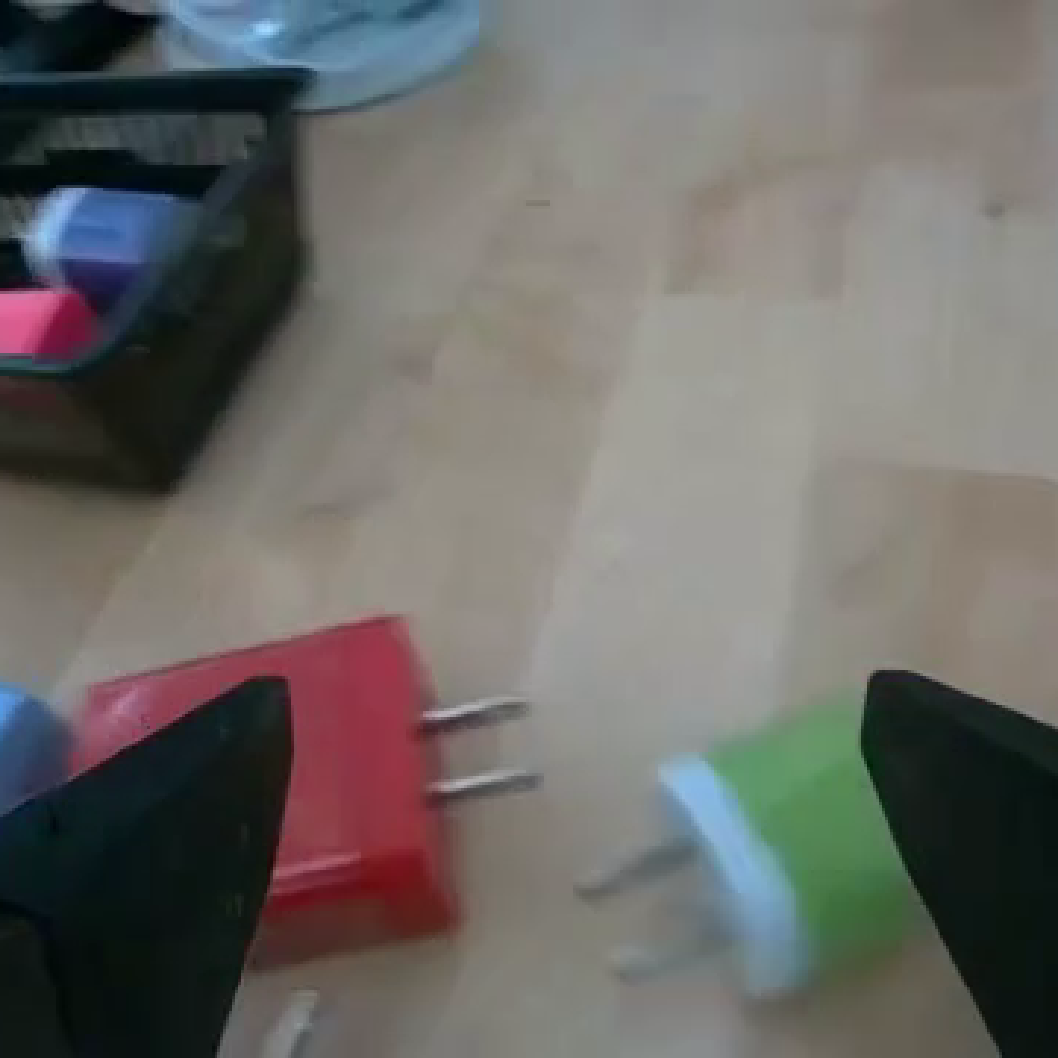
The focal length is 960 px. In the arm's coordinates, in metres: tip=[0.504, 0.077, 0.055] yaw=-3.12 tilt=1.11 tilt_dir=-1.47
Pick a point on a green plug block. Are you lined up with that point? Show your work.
Green plug block: at (803, 853)
Going straight down, the gripper lands at: (601, 895)
Gap right in the image ≈ 0.028 m
Gap up in the image ≈ -0.004 m
Image right, in the arm's axes = (cos(yaw), sin(yaw)) = (cos(-3.12), sin(-3.12)) = (-1.000, -0.022)
Image up, in the arm's axes = (-sin(yaw), cos(yaw)) = (0.022, -1.000)
Move = gap right * image right + gap up * image up = 0.028 * (-1.000, -0.022) + (-0.004) * (0.022, -1.000) = (-0.028, 0.003) m
Target = tip + move = (0.504, 0.077) + (-0.028, 0.003) = (0.476, 0.080) m
Distance to move = sqrt((-0.028)^2 + 0.003^2) = 0.028 m
Lined up (within 0.02 m)? 0.028 >= 0.02, so no
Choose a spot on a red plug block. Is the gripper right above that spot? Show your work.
Red plug block: at (362, 771)
Going straight down, the gripper lands at: (601, 895)
Gap right in the image ≈ -0.033 m
Gap up in the image ≈ 0.010 m
Image right, in the arm's axes = (cos(yaw), sin(yaw)) = (cos(-3.12), sin(-3.12)) = (-1.000, -0.022)
Image up, in the arm's axes = (-sin(yaw), cos(yaw)) = (0.022, -1.000)
Move = gap right * image right + gap up * image up = -0.033 * (-1.000, -0.022) + 0.010 * (0.022, -1.000) = (0.033, -0.009) m
Target = tip + move = (0.504, 0.077) + (0.033, -0.009) = (0.537, 0.068) m
Distance to move = sqrt(0.033^2 + (-0.009)^2) = 0.034 m
Lined up (within 0.02 m)? 0.034 >= 0.02, so no
